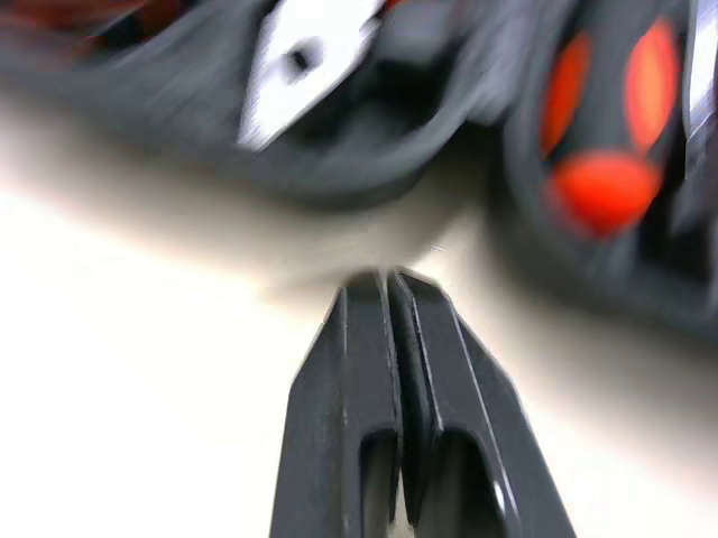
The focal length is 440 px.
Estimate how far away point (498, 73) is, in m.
0.104
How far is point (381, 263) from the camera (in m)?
0.109
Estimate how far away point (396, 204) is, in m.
0.115
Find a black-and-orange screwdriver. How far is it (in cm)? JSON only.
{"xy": [611, 107], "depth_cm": 9.7}
